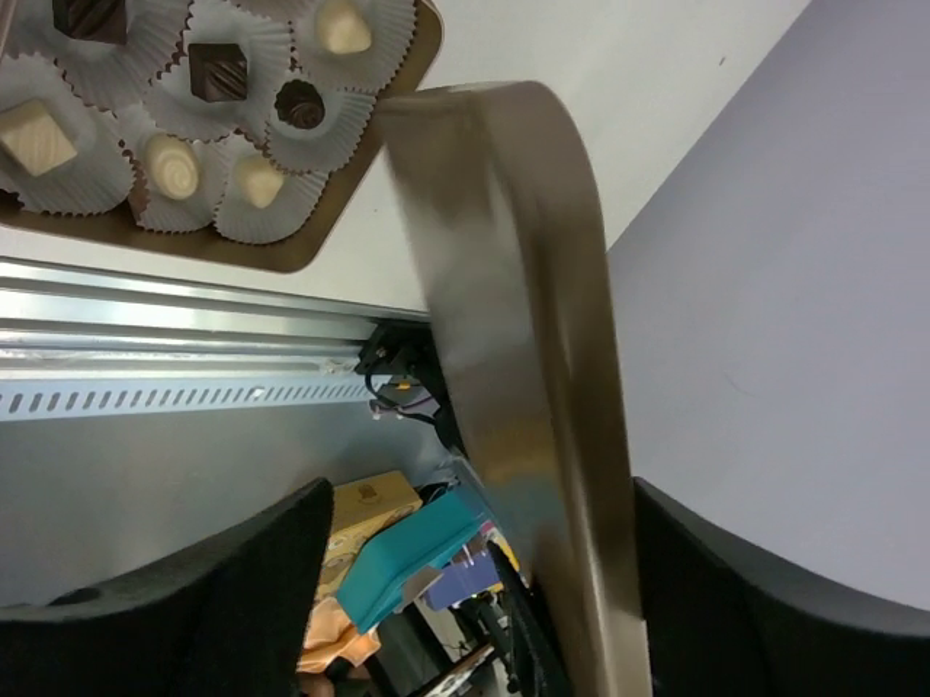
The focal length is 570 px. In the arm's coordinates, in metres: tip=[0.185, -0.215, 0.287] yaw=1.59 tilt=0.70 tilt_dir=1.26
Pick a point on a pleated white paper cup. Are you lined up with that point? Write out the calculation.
Pleated white paper cup: at (89, 185)
Going straight down, the gripper lands: above the picture
Offset right in the picture ≈ -0.053 m
Offset up in the picture ≈ -0.076 m
Picture right, in the arm's axes = (cos(yaw), sin(yaw)) = (cos(1.59), sin(1.59)) = (-0.019, 1.000)
Picture up, in the arm's axes = (-sin(yaw), cos(yaw)) = (-1.000, -0.019)
Move = offset right · picture right + offset up · picture up = -0.053 · (-0.019, 1.000) + (-0.076) · (-1.000, -0.019) = (0.077, -0.052) m
New position = tip + move = (0.185, -0.215) + (0.077, -0.052) = (0.262, -0.267) m
Length of the move = √(0.077² + (-0.052)²) = 0.093 m
Lined up (within 0.02 m)? 0.093 ≥ 0.02, so no
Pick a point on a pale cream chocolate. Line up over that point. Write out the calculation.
Pale cream chocolate: at (34, 138)
Going straight down, the gripper lands: above the picture
Offset right in the picture ≈ -0.060 m
Offset up in the picture ≈ -0.047 m
Picture right, in the arm's axes = (cos(yaw), sin(yaw)) = (cos(1.59), sin(1.59)) = (-0.019, 1.000)
Picture up, in the arm's axes = (-sin(yaw), cos(yaw)) = (-1.000, -0.019)
Move = offset right · picture right + offset up · picture up = -0.060 · (-0.019, 1.000) + (-0.047) · (-1.000, -0.019) = (0.048, -0.059) m
New position = tip + move = (0.185, -0.215) + (0.048, -0.059) = (0.233, -0.274) m
Length of the move = √(0.048² + (-0.059)²) = 0.076 m
Lined up already (within 0.02 m)? 0.076 ≥ 0.02, so no
